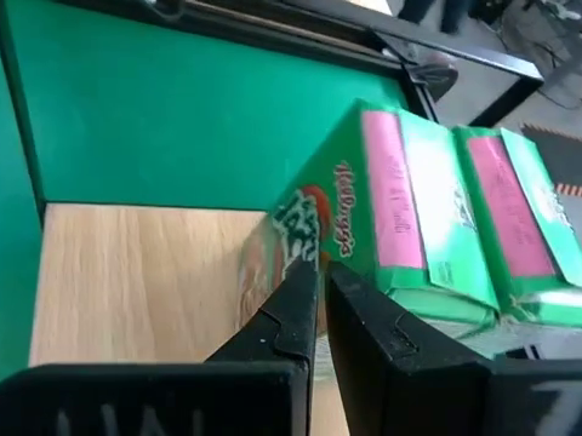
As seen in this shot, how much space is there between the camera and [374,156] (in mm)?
116

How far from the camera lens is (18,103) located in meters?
0.14

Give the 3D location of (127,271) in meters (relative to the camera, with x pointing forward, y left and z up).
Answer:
(0.191, 0.079, -0.026)

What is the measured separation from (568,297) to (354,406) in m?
0.08

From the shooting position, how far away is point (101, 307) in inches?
7.05

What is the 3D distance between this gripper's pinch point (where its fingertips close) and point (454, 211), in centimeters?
4.4

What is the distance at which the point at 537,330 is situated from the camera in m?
0.12

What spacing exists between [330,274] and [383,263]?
1.4cm

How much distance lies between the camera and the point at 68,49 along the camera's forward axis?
0.30 meters

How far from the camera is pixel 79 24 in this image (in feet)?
1.03

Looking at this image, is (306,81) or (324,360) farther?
(306,81)

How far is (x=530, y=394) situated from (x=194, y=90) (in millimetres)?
333

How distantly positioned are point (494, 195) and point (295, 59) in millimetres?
322

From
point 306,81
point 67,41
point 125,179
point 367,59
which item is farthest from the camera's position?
point 367,59

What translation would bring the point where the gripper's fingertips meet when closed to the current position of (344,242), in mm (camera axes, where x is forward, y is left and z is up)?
(6, -5, 11)

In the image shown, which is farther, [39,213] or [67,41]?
[67,41]

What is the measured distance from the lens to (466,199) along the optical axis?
124mm

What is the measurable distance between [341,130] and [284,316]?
0.08 meters

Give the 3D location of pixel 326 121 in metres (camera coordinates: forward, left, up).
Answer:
(0.378, -0.034, 0.091)

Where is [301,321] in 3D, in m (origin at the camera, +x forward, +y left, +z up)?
(0.071, -0.002, -0.018)

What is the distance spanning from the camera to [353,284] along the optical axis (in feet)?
0.29

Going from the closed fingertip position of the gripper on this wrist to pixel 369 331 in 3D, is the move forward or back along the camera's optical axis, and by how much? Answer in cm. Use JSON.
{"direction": "back", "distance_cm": 4.1}

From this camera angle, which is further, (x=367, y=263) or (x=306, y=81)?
(x=306, y=81)

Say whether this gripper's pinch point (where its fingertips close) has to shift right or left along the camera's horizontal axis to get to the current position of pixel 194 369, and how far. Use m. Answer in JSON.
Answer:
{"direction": "left", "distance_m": 0.019}

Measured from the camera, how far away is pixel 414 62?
44.9cm

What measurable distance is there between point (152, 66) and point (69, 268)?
8.09 inches

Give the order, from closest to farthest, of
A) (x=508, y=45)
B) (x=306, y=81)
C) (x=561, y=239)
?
(x=561, y=239) < (x=306, y=81) < (x=508, y=45)
